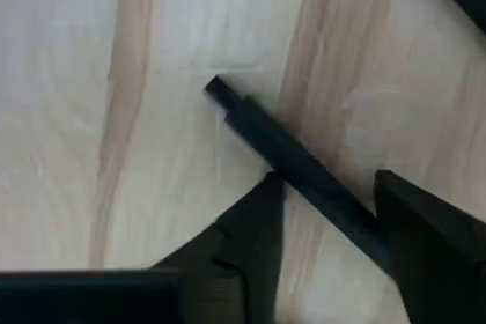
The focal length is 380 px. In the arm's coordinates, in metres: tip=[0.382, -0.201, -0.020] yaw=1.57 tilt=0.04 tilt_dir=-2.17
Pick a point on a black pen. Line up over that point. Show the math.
Black pen: at (265, 139)
Spot straight below the gripper: (327, 185)
Offset right in the picture ≈ -0.016 m
Offset up in the picture ≈ 0.020 m
Picture right, in the arm's axes = (cos(yaw), sin(yaw)) = (cos(1.57), sin(1.57)) = (0.001, 1.000)
Picture up, in the arm's axes = (-sin(yaw), cos(yaw)) = (-1.000, 0.001)
Move = offset right × picture right + offset up × picture up = -0.016 × (0.001, 1.000) + 0.020 × (-1.000, 0.001) = (-0.020, -0.016) m
New position = tip + move = (0.382, -0.201) + (-0.020, -0.016) = (0.362, -0.217) m
Length of the move = √((-0.020)² + (-0.016)²) = 0.026 m
Lined up before moving (within 0.02 m)? 0.026 ≥ 0.02, so no
